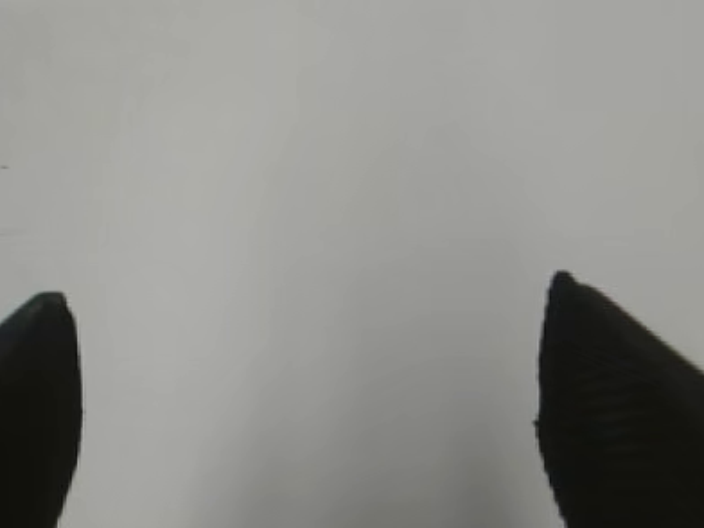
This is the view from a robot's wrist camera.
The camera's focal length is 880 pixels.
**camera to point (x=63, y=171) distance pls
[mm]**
394

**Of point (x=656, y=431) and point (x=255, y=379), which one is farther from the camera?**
point (x=255, y=379)

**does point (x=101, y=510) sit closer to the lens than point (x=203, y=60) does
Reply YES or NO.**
YES

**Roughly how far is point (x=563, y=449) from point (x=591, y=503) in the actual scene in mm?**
9

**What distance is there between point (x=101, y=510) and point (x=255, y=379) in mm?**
73

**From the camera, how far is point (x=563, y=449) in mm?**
116

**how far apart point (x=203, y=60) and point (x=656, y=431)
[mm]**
374

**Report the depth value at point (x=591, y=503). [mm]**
109

